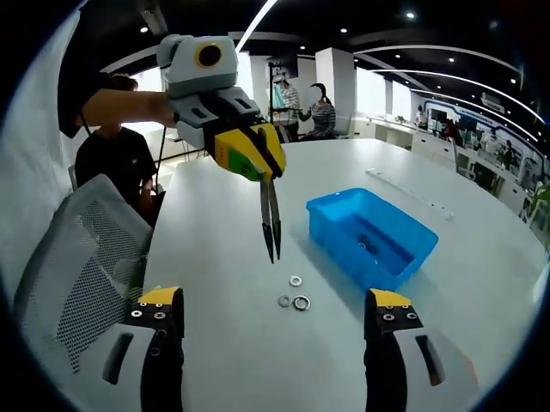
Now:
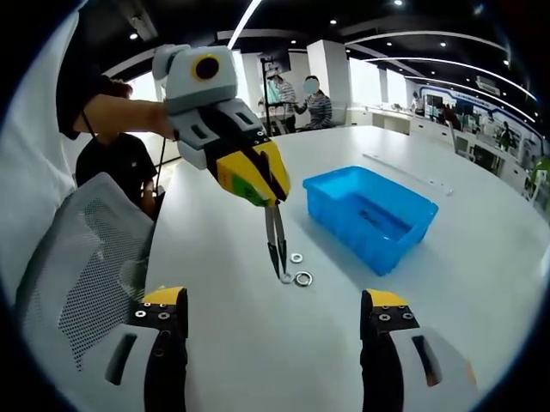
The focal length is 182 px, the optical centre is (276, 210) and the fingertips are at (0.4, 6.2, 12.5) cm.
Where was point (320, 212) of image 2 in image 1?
[321, 235]
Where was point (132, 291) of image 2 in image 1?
[129, 295]
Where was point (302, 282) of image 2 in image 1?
[300, 306]
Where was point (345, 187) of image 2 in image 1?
[347, 209]
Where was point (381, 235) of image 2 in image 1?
[382, 263]
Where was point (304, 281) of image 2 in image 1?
[302, 305]
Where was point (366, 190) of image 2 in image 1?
[368, 213]
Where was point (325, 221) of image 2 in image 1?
[326, 245]
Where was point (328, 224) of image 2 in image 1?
[329, 248]
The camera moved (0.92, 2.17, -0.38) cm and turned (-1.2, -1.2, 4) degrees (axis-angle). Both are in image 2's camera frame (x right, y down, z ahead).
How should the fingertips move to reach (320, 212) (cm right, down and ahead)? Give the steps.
In image 1: (321, 235)
Lens distortion: small
Without the rotation = (321, 235) rotated by (1.2, 1.2, -4) degrees = (326, 228)
Parallax in y = 228 - 212 = 16 px
Pixels from centre = 228 - 210 = 18 px
Depth = (focal length · move down - pixels from centre · move ahead) / parallax = (182 · 2.17 - 18 · (-0.38)) / 16 = (394.94 - (-6.84)) / 16 = 401.78 / 16 = 25.1 cm
Right of the camera = (x - centre x) · depth / focal length = (320 - 276) · 25.1 / 182 = 6.1 cm
Down from the camera = (y - centre y) · depth / focal length = (212 - 210) · 25.1 / 182 = 0.3 cm
Offset = (right, down, depth) - fingertips = (6.1, 0.3, 25.1) - (0.4, 6.2, 12.5) = (5.7, -5.9, 12.6) cm
Is that point where the fingertips would close? no
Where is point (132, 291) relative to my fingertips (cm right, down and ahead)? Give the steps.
In image 1: (129, 295)
Lens distortion: too large to triangulate
Estimated depth ≈ 17.9 cm
Right of the camera ≈ -20.5 cm
Down from the camera ≈ 11.6 cm
Offset = (right, down, depth) - fingertips = (-20.5, 11.6, 17.9) - (0.4, 6.2, 12.5) = (-20.9, 5.4, 5.4) cm
Is that point where the fingertips would close? no
